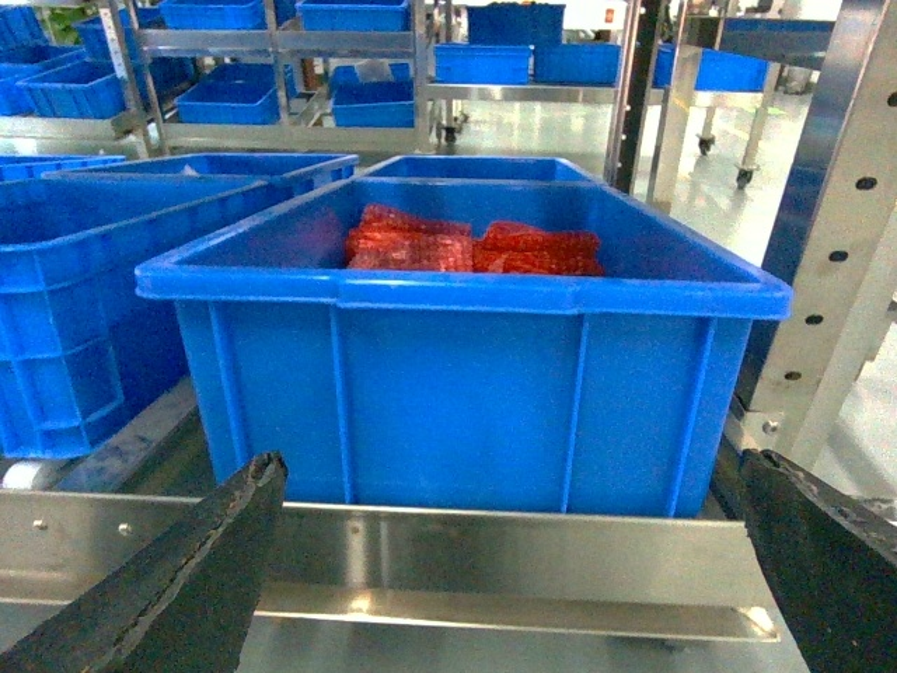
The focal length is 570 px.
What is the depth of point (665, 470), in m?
0.345
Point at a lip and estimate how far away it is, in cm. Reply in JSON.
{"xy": [463, 293], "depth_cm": 29.3}
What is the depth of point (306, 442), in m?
0.351
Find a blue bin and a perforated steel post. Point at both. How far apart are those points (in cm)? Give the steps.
Blue bin: at (463, 365), depth: about 32.0 cm
Perforated steel post: at (841, 239), depth: about 38.5 cm
Gap in the image plane: about 27.4 cm
Depth gap = 38.5 - 32.0 = 6.5 cm
Total distance = sqrt(gap in the image plane^2 + depth gap^2) = sqrt(27.4^2 + 6.5^2) = 28.2 cm
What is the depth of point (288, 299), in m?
0.303
